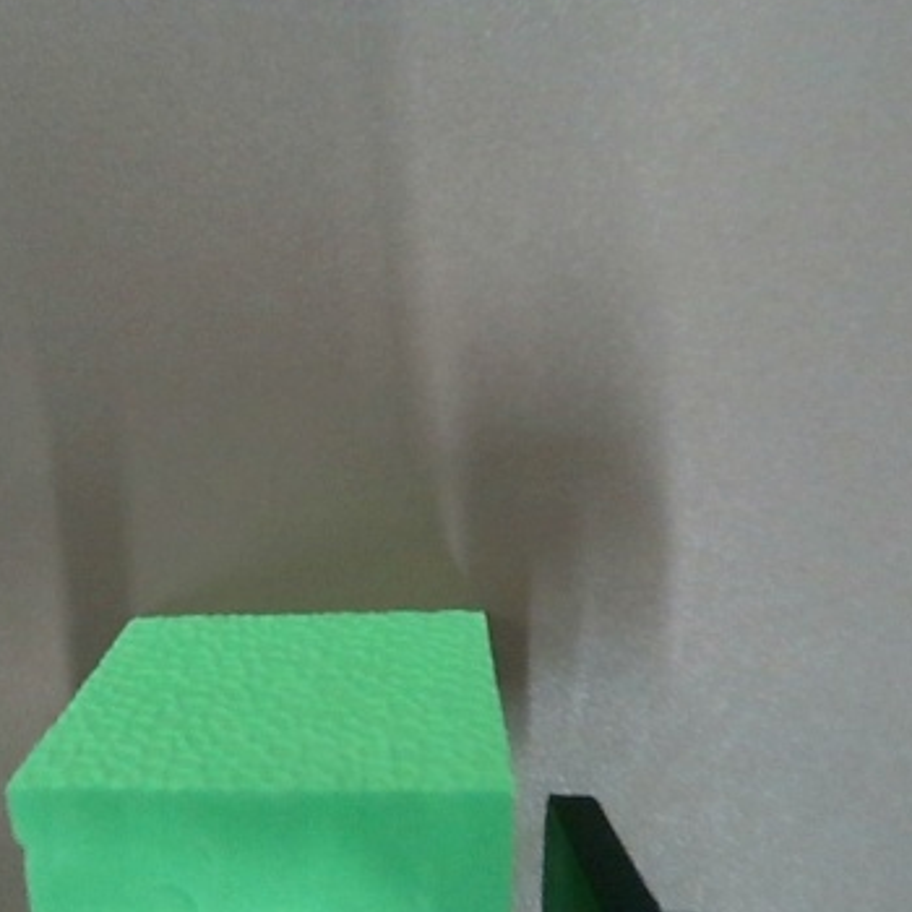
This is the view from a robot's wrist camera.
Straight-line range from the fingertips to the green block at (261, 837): 5.6 centimetres.
